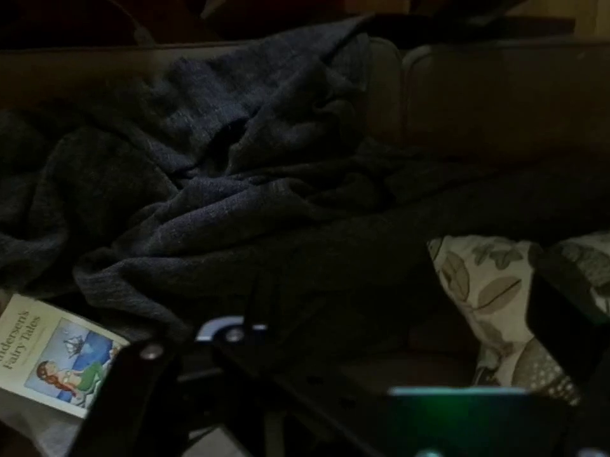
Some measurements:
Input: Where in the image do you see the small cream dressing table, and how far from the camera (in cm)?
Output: No small cream dressing table in view, so I can't say.
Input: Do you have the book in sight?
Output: Yes.
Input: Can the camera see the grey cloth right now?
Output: Yes.
